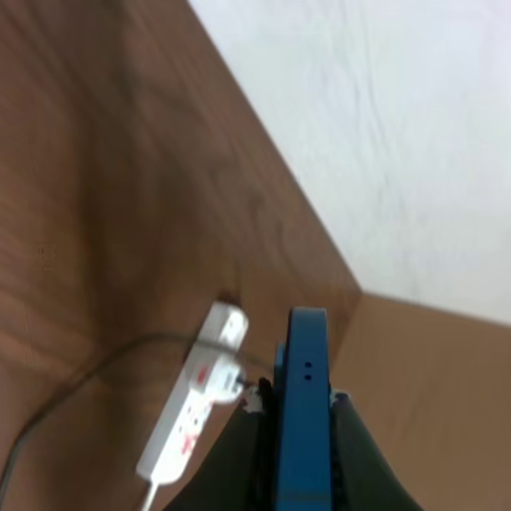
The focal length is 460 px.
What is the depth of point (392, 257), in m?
0.770
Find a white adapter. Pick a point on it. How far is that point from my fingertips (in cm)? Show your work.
Where the fingertips would meet: at (295, 419), depth ≈ 9.5 cm
White adapter: at (206, 385), depth ≈ 49.2 cm
Forward = object depth − fingertip depth = 49.2 − 9.5 = 39.7 cm
Right of the fingertips ≈ -9.9 cm
Down from the fingertips ≈ 10.4 cm
Distance = √(forward² + right² + down²) = √(39.7² + (-9.9)² + 10.4²) = 42.2 cm
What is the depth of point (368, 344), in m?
0.910
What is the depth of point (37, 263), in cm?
35.6
